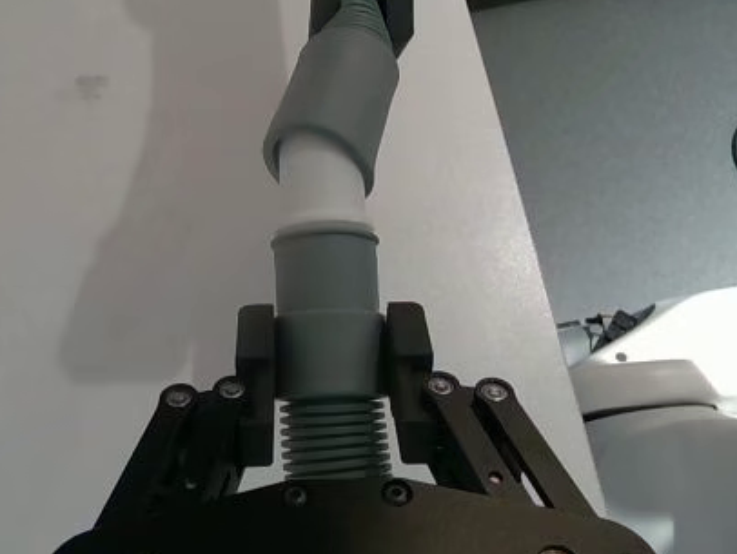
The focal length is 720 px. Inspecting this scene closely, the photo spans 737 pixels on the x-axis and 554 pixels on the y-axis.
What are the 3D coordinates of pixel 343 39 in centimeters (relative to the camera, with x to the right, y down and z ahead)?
(-0.7, -6.4, 19.1)

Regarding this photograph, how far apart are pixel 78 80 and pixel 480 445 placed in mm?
252

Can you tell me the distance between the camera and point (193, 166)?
29.3 cm

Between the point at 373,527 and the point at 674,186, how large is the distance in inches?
40.86

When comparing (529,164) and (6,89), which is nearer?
(6,89)

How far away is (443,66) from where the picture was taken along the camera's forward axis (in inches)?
12.90

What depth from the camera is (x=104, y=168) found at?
0.29 meters

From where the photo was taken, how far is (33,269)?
26.8 centimetres

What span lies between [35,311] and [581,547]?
21.7 cm

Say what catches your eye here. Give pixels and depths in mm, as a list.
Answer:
- wide cuff (336,98): 182 mm

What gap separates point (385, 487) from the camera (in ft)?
0.41

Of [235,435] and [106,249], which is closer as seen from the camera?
[235,435]

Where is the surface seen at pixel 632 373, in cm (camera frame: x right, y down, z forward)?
(24.2, 8.8, 68.4)

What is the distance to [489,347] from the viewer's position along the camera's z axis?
273mm

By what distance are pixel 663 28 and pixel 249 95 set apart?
1.06 m

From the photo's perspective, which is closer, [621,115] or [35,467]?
[35,467]

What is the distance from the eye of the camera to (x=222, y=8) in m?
0.33

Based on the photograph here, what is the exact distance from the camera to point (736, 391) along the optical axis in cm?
72.3
